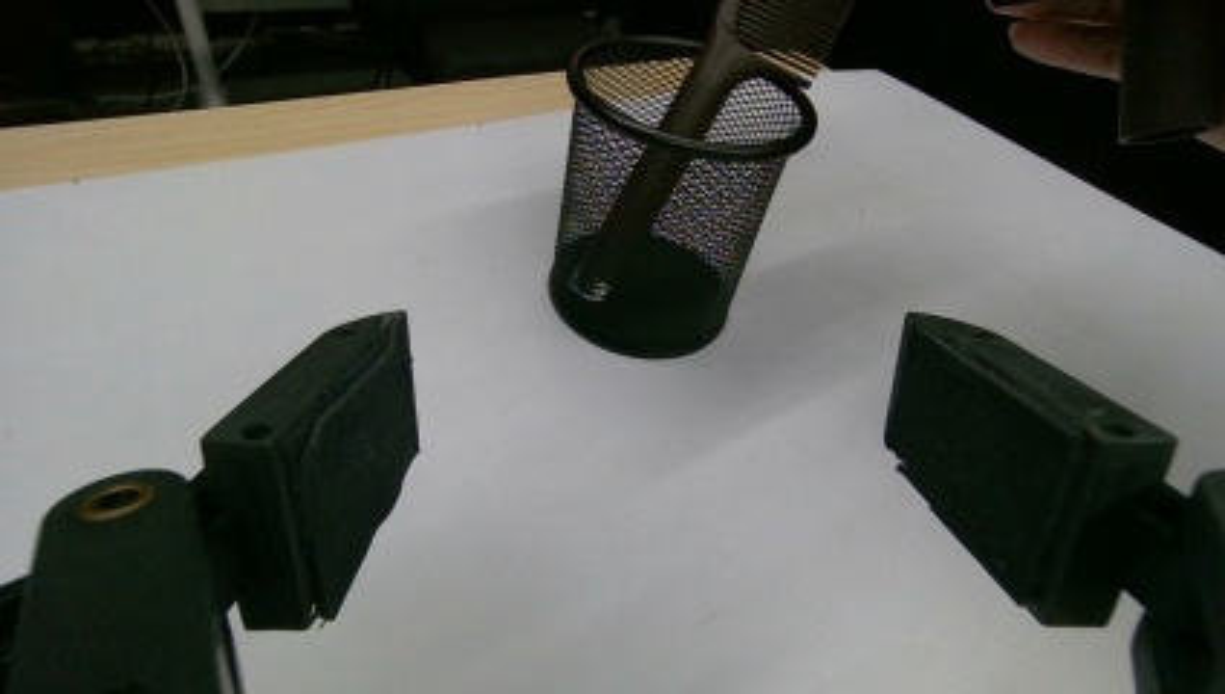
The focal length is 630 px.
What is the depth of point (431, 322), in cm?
25.9
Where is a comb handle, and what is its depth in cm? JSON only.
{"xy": [657, 160], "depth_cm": 20.2}
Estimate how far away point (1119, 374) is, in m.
0.31
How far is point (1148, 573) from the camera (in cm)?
6.8
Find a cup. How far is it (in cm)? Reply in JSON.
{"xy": [671, 203], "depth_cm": 21.2}
